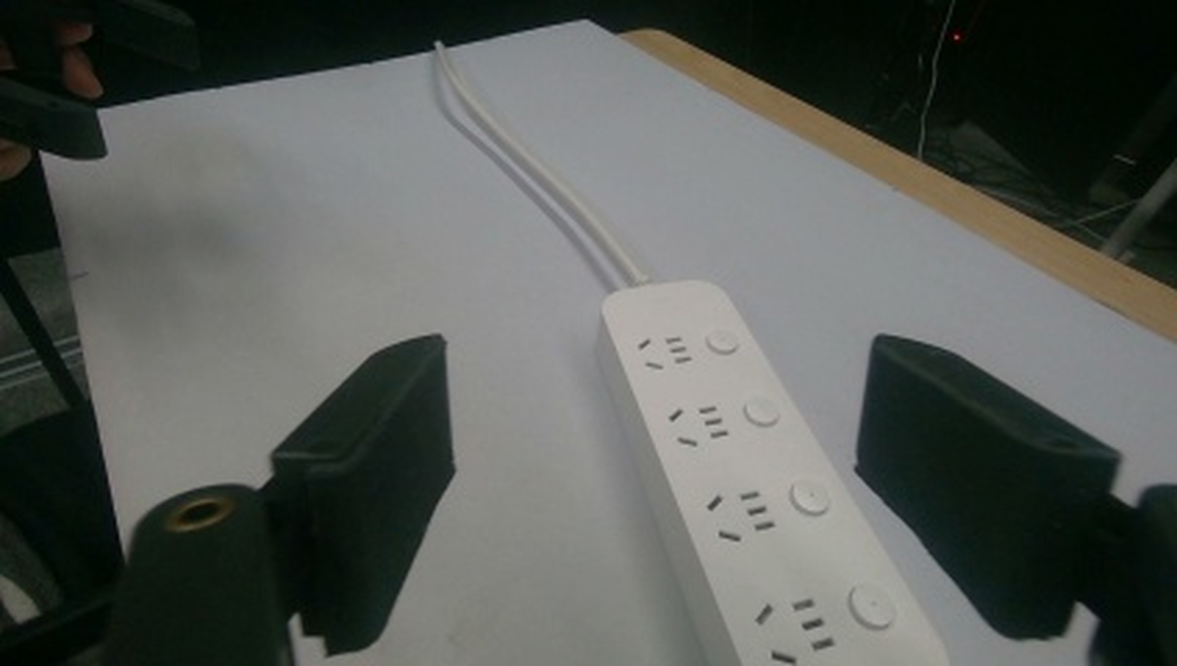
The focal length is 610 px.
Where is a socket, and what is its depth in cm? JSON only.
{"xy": [795, 589], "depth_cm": 20.1}
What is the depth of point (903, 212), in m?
0.426
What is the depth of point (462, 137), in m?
0.457
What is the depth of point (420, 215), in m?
0.386
